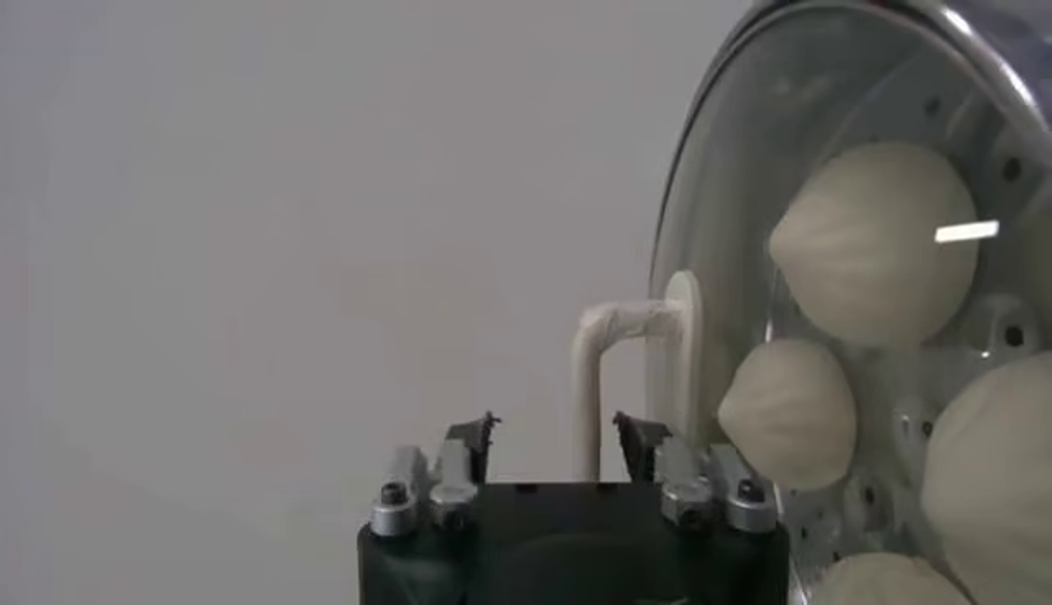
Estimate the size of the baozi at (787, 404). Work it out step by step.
Physical span ≈ 7.2 cm
Endpoints: (787, 341), (787, 485)
Apparent span = 485 - 341 = 144 px
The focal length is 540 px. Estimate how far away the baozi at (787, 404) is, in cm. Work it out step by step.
Depth = focal length × physical span / apparent span = 540 × 7.2 / 144 = 27.0 cm
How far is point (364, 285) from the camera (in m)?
0.515
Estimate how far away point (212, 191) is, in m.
0.509
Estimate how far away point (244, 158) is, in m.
0.510
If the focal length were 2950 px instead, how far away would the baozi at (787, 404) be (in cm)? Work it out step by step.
Depth = focal length × physical span / apparent span = 2950 × 7.2 / 144 = 147.5 cm
